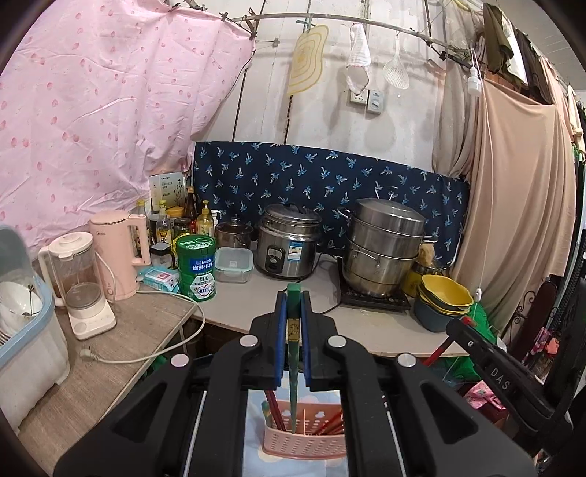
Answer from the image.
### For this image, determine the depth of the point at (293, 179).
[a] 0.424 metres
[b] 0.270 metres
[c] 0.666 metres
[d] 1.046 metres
[d]

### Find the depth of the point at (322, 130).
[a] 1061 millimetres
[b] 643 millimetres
[a]

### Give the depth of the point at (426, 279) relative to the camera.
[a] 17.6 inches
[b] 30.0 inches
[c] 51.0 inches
[b]

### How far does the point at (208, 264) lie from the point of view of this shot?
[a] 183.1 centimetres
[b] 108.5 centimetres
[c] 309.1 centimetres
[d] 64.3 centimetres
[d]

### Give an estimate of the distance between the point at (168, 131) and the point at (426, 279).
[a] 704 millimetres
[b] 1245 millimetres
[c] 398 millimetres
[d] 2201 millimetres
[b]

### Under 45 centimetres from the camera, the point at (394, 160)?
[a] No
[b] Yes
[a]

